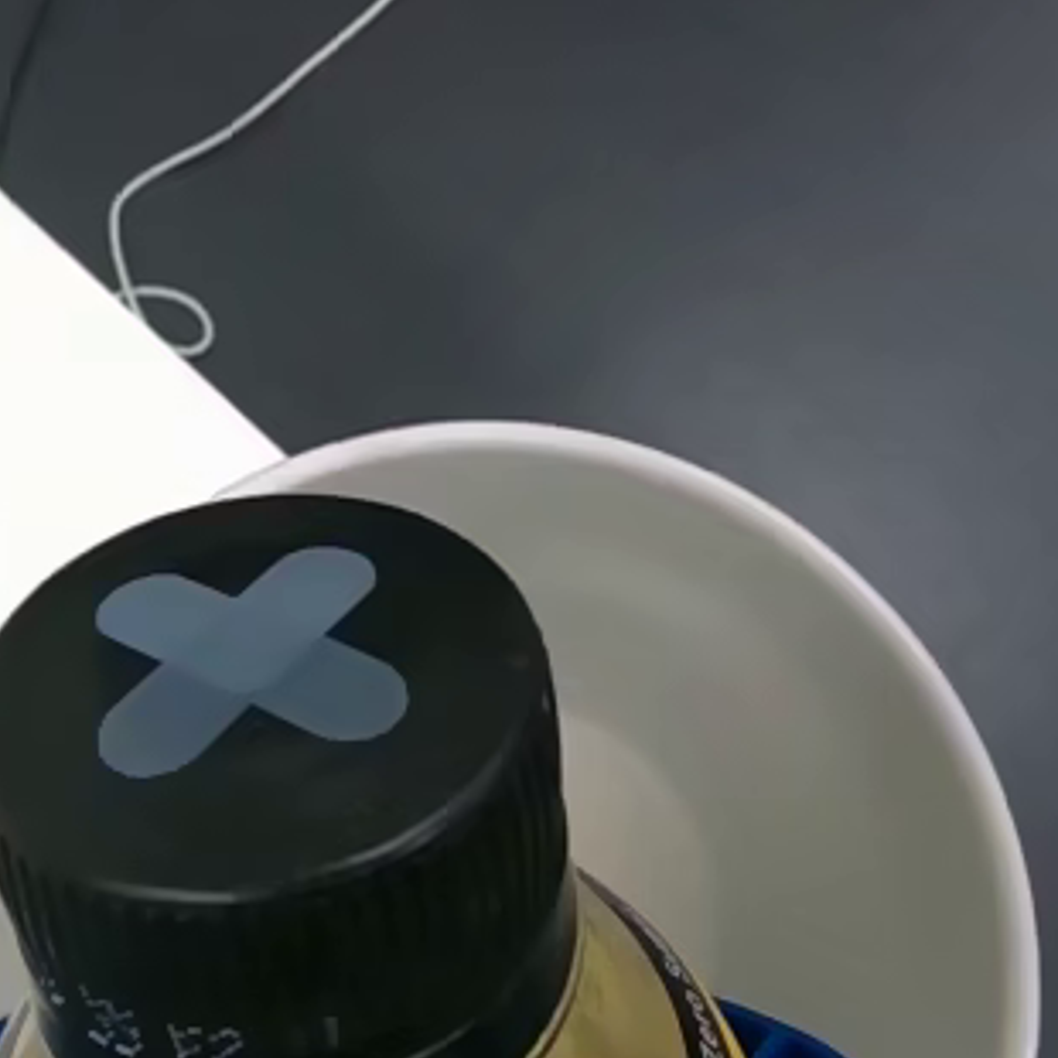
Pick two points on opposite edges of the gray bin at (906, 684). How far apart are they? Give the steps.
True size: about 16.4 cm
Opposite edges: (425, 425), (1036, 1036)
Size in pixels = sqrt((1036 - 425)^2 + (1036 - 425)^2) = 864 px
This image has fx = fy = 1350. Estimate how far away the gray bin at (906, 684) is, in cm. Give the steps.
Distance from the camera = focal length * true size / size in pixels = 1350 * 16.4 / 864 = 25.6 cm
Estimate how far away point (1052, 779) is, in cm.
116.8
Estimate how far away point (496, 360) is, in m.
1.33
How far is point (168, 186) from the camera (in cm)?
142.1
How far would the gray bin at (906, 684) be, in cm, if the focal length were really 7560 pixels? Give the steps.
Distance from the camera = focal length * true size / size in pixels = 7560 * 16.4 / 864 = 143.5 cm
